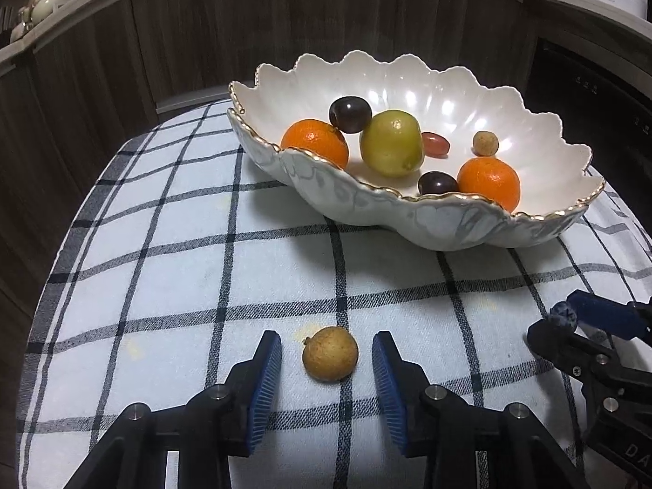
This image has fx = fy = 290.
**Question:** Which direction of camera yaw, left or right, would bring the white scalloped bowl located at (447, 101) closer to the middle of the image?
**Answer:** right

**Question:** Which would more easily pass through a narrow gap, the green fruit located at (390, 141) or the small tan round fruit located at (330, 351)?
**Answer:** the small tan round fruit

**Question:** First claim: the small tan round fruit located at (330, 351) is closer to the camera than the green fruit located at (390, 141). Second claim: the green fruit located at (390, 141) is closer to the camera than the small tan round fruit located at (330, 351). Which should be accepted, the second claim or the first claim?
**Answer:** the first claim

